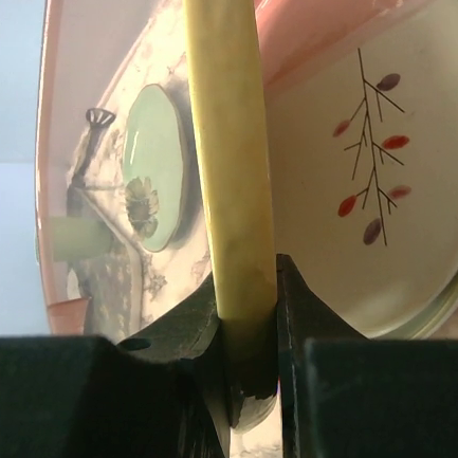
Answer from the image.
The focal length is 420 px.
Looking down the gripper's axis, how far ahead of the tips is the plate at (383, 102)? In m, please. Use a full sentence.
Along where the gripper points, the separation between its tips and the plate at (383, 102) is 0.075 m.

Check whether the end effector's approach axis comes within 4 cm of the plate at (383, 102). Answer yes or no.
no

